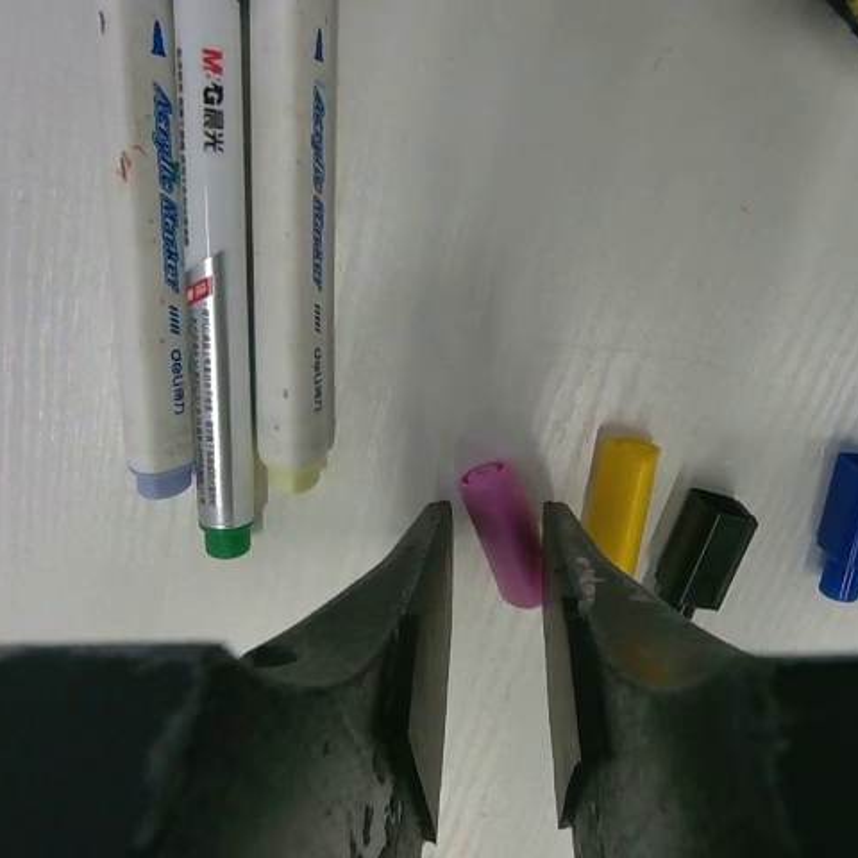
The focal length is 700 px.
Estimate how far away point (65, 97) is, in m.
0.116
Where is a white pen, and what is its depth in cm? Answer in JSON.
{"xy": [292, 31], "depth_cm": 11.0}
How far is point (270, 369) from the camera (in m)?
0.126
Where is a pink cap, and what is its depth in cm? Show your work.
Location: (499, 508)
Edges: (482, 464), (537, 606)
Size in the image = √((537 - 482)² + (606 - 464)²) = 152 px
Real size ≈ 3.3 cm
Depth = focal length × real size / size in the image = 700 × 3.3 / 152 = 15.2 cm
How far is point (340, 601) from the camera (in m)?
0.094
